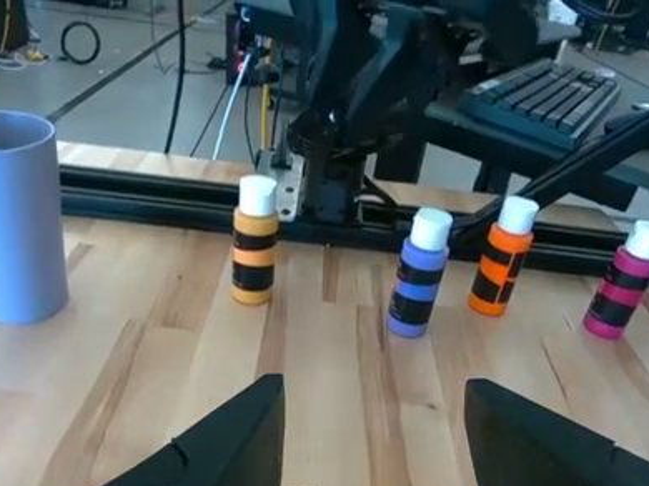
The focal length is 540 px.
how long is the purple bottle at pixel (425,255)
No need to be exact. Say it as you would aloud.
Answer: Ten centimetres
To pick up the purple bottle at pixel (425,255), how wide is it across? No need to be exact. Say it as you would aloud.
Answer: Three centimetres
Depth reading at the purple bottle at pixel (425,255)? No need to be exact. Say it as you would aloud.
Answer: Thirty-nine centimetres
